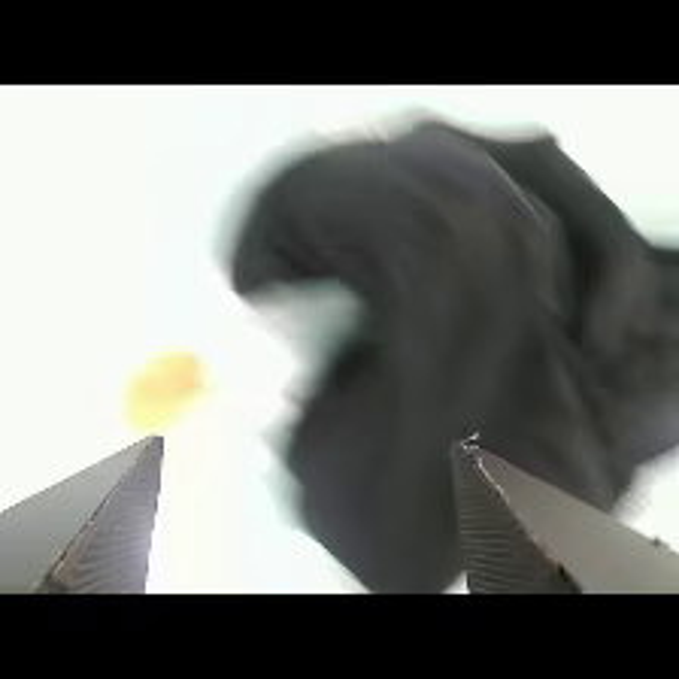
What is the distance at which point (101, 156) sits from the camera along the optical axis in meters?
0.250

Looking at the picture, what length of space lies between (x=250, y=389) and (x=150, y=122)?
0.375 ft

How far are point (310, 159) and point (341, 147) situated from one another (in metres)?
0.015

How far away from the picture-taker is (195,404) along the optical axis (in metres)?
0.297

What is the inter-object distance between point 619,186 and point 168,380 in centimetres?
26.6

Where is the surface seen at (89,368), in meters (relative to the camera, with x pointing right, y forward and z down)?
(-0.083, 0.267, 0.006)

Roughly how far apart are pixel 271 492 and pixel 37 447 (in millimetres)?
108

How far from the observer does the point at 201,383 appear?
29.5 centimetres

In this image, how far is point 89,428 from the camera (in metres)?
0.273

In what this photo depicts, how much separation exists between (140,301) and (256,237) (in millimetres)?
52

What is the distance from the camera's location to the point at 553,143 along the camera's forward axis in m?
0.357

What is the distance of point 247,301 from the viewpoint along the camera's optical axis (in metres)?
0.296

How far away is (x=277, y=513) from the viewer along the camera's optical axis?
0.335 meters

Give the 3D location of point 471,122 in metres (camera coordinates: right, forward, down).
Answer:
(0.070, 0.329, -0.103)

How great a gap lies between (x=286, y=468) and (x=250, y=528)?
32mm

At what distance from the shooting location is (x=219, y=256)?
11.16 inches

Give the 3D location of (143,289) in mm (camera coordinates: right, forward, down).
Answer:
(-64, 271, -23)

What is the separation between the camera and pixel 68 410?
0.267m
